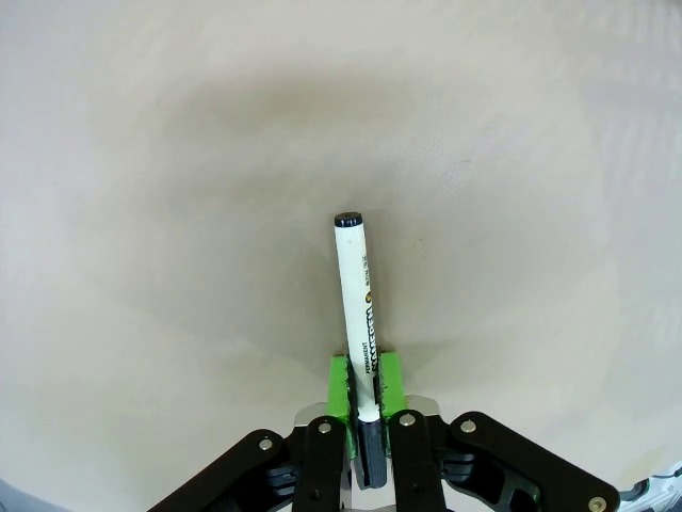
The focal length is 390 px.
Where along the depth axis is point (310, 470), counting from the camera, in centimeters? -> around 8.4 cm
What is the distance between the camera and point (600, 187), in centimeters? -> around 13.0 cm
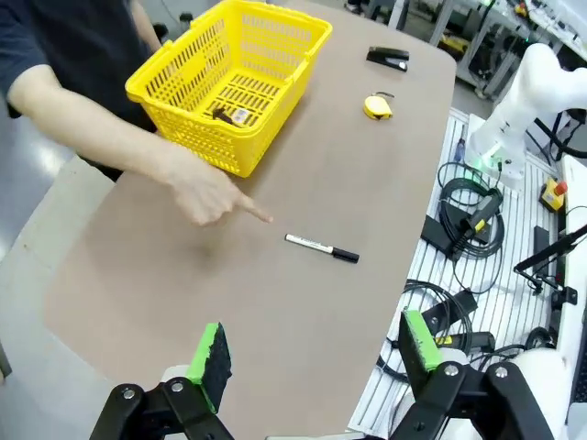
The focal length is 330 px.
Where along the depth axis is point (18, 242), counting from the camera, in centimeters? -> around 142.2 cm
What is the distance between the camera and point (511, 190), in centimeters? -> around 86.8 cm
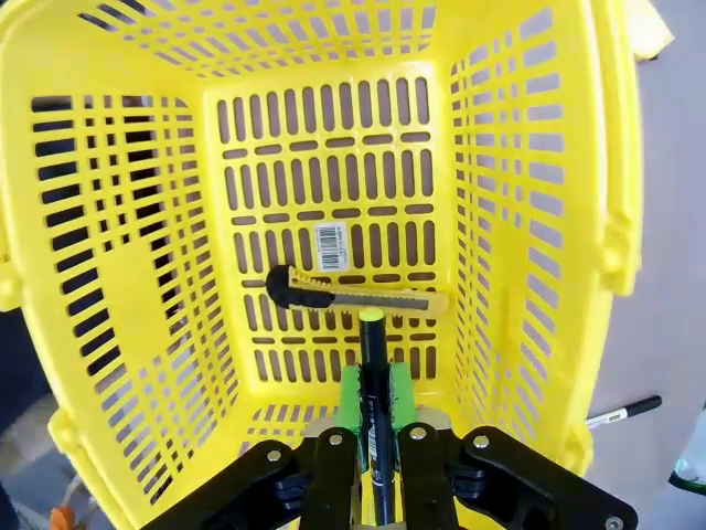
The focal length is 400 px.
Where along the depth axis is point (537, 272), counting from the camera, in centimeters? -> around 15.8 cm
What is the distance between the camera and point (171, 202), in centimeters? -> around 25.5 cm
